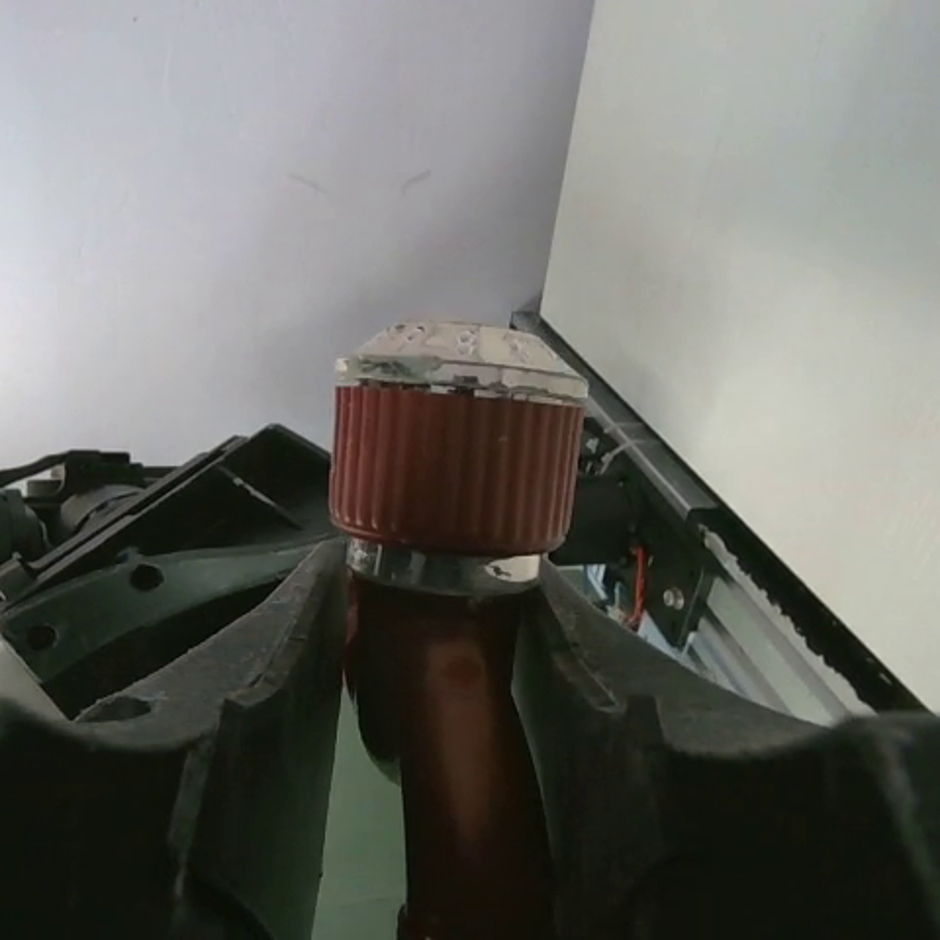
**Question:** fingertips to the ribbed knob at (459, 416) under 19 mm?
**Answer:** No

